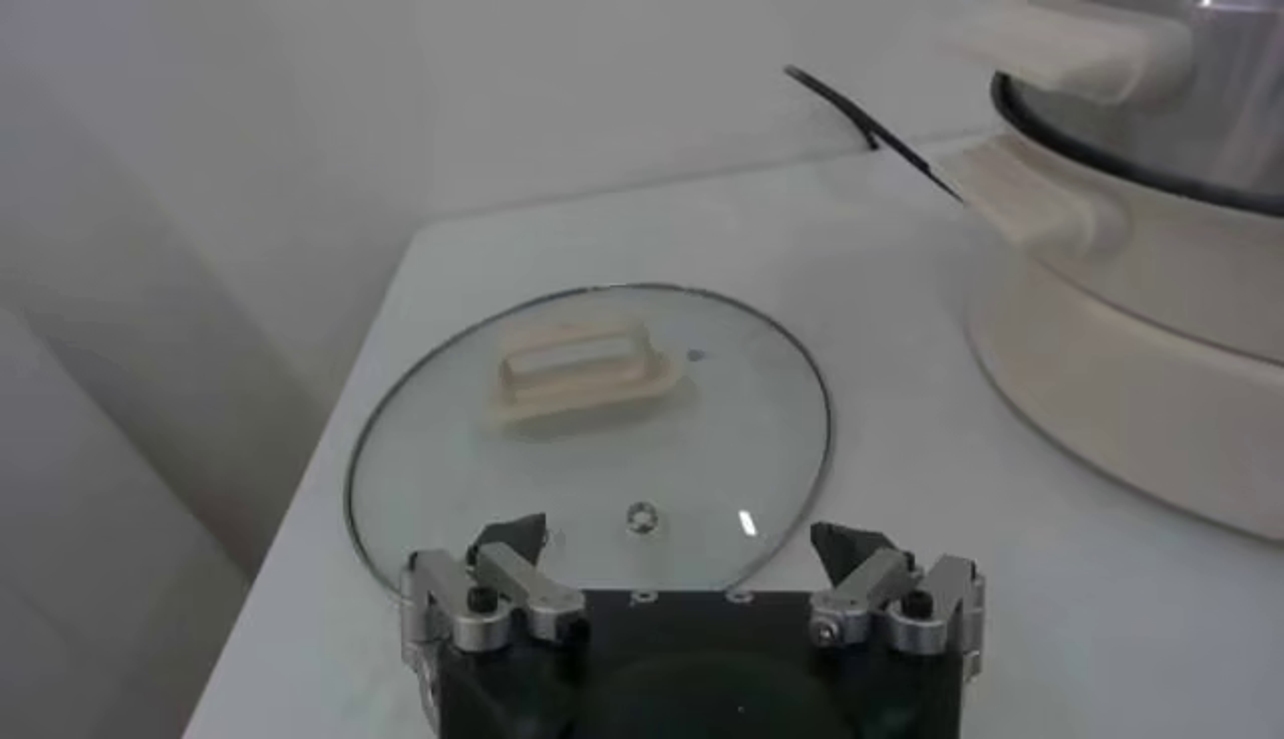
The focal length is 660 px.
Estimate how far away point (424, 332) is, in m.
0.493
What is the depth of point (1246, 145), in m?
0.212
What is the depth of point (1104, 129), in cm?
24.9
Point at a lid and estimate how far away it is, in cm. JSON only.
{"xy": [582, 424], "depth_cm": 38.2}
